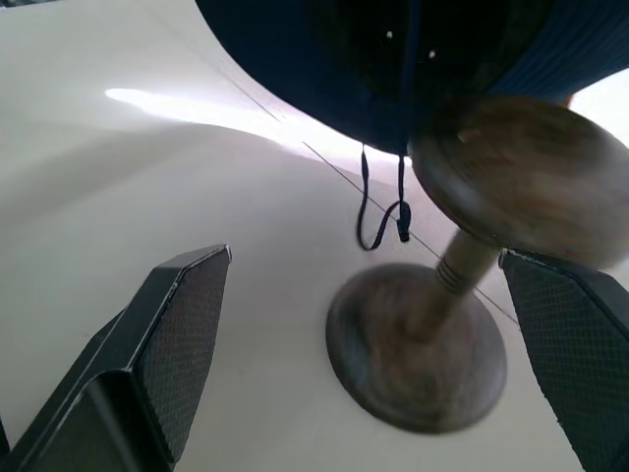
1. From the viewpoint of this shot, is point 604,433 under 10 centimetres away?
yes
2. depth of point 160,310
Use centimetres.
approx. 6.6 centimetres
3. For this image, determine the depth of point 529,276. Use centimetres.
approx. 9.1 centimetres
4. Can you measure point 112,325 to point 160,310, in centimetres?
approx. 0.9 centimetres
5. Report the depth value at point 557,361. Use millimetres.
approx. 79 millimetres
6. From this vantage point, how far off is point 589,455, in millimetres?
approx. 69 millimetres
